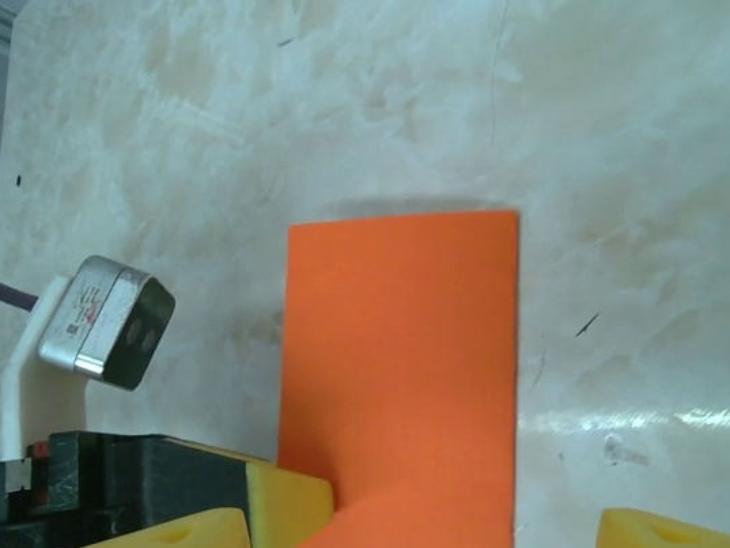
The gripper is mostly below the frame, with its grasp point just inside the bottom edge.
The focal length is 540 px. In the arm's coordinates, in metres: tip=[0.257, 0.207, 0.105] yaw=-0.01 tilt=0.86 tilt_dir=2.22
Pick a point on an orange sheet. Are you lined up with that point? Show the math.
Orange sheet: pixel (400, 381)
Going straight down, the gripper lands at: (601, 486)
Error right in the image ≈ -0.071 m
Error up in the image ≈ 0.038 m
Image right, in the arm's axes = (cos(yaw), sin(yaw)) = (cos(-0.01), sin(-0.01)) = (1.000, -0.010)
Image up, in the arm's axes = (-sin(yaw), cos(yaw)) = (0.010, 1.000)
Move = error right × image right + error up × image up = -0.071 × (1.000, -0.010) + 0.038 × (0.010, 1.000) = (-0.071, 0.039) m
Goal = tip + move = (0.257, 0.207) + (-0.071, 0.039) = (0.186, 0.246) m
Length of the move = √((-0.071)² + 0.039²) = 0.081 m
Lined up (within 0.02 m)? 0.081 ≥ 0.02, so no
